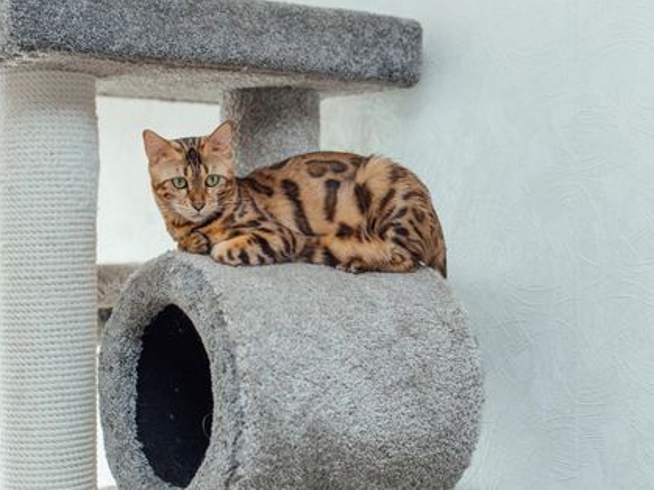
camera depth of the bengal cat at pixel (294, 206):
1.8 m
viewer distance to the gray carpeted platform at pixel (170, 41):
1.7 m
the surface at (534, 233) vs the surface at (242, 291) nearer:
the surface at (242, 291)
